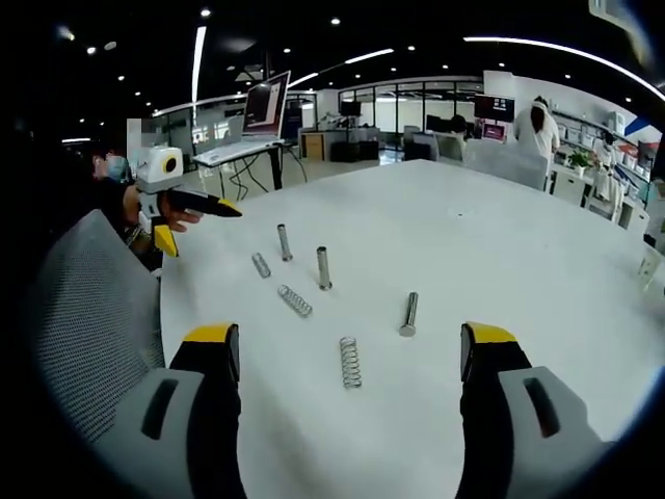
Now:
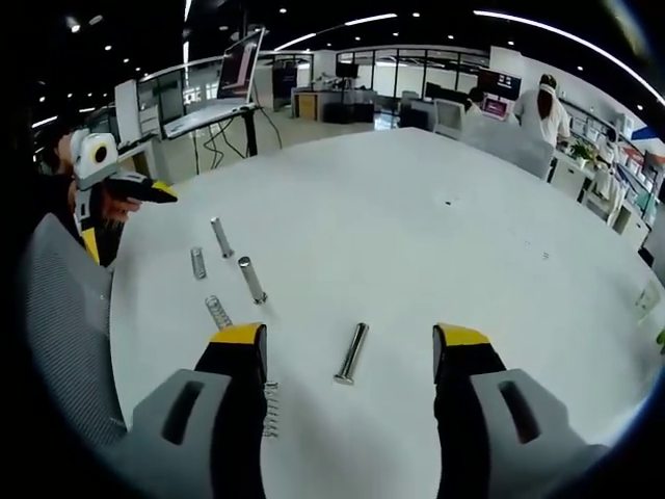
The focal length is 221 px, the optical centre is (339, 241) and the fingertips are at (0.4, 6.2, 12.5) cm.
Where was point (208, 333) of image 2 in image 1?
[284, 317]
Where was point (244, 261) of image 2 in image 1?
[321, 249]
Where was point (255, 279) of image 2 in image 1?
[326, 267]
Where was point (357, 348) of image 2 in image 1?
[413, 308]
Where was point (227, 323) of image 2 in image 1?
[304, 306]
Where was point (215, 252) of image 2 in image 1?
[275, 257]
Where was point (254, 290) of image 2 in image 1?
[324, 277]
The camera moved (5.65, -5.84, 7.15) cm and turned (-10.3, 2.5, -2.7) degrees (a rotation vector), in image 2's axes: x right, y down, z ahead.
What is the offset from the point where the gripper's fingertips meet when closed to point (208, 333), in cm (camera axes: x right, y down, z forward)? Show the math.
Same point in image 1: (284, 317)
Lens distortion: too large to triangulate
Estimated depth ≈ 18.6 cm
Right of the camera ≈ -13.7 cm
Down from the camera ≈ 9.6 cm
Offset = (right, down, depth) − fingertips = (-13.7, 9.6, 18.6) − (0.4, 6.2, 12.5) = (-14.1, 3.4, 6.1) cm
Between the fingers? no
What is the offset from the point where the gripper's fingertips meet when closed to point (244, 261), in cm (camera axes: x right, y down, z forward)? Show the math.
Same point in image 1: (321, 249)
Lens distortion: too large to triangulate
Estimated depth ≈ 19.2 cm
Right of the camera ≈ -8.9 cm
Down from the camera ≈ 1.9 cm
Offset = (right, down, depth) − fingertips = (-8.9, 1.9, 19.2) − (0.4, 6.2, 12.5) = (-9.3, -4.3, 6.7) cm
Between the fingers? no
